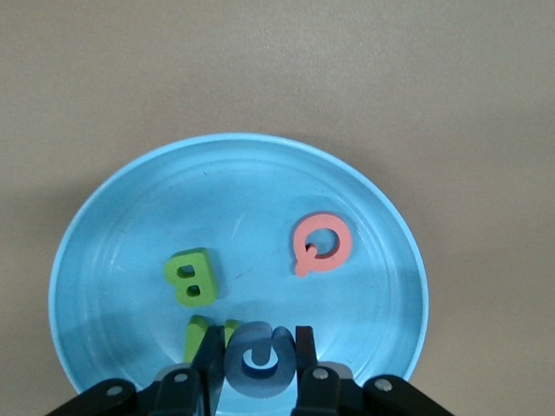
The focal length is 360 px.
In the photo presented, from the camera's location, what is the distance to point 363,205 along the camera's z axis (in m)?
0.19

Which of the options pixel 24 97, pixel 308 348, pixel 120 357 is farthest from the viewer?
pixel 120 357

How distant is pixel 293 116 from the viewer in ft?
0.62

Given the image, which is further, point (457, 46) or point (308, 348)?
point (457, 46)

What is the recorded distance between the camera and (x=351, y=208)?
7.62 inches

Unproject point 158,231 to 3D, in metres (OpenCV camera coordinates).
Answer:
(-0.065, 0.013, 0.199)

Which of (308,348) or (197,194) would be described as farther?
(197,194)

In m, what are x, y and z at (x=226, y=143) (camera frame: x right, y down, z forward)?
(-0.024, -0.030, 0.172)

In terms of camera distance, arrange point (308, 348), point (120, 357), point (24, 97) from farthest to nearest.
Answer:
point (120, 357) > point (24, 97) > point (308, 348)

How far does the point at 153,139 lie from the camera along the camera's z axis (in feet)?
0.62

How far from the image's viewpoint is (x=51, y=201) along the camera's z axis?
0.20 m

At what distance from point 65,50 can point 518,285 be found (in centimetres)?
28.3

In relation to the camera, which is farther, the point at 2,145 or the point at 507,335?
the point at 507,335

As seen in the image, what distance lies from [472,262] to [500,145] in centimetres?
6.9

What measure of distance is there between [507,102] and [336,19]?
0.10 m

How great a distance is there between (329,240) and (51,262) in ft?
0.51

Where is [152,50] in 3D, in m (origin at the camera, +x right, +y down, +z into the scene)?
(-0.062, -0.078, 0.181)

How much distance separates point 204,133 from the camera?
19.1 cm

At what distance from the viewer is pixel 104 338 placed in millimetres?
205

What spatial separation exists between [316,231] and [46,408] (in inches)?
7.95

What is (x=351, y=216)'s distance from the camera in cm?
19.6

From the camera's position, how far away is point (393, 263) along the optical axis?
0.20m

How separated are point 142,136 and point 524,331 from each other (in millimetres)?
256
